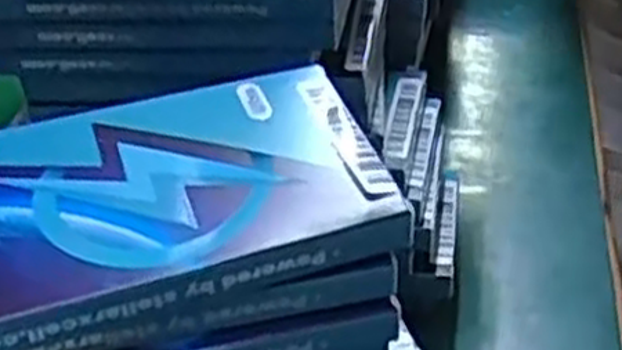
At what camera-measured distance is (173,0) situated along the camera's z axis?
0.366 meters

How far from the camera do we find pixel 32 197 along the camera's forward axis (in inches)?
10.90

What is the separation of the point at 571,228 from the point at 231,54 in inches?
8.73

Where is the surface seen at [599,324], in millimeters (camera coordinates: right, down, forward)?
(127, 66, 453)

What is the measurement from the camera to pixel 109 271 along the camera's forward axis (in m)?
0.255

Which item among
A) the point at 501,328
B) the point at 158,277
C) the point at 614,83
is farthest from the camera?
the point at 614,83

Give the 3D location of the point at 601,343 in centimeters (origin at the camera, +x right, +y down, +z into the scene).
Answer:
(12.5, 7.3, 44.2)

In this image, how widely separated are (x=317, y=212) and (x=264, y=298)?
0.026 m

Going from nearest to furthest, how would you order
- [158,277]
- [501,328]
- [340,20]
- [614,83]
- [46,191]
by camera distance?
[158,277] < [46,191] < [340,20] < [501,328] < [614,83]

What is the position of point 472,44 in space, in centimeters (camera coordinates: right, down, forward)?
(10.6, -8.6, 67.4)

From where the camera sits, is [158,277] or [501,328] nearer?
[158,277]

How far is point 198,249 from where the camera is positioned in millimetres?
260

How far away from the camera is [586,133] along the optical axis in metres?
0.593

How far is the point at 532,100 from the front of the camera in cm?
61.7

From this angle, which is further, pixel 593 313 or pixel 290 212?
pixel 593 313

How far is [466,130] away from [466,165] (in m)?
0.032

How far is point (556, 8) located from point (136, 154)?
1.697ft

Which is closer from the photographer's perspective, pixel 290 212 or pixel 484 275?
pixel 290 212

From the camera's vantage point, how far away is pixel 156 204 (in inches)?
10.72

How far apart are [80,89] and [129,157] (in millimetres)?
129

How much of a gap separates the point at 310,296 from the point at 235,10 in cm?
13.1

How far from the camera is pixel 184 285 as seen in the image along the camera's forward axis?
0.255 m

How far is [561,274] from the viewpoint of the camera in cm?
48.5
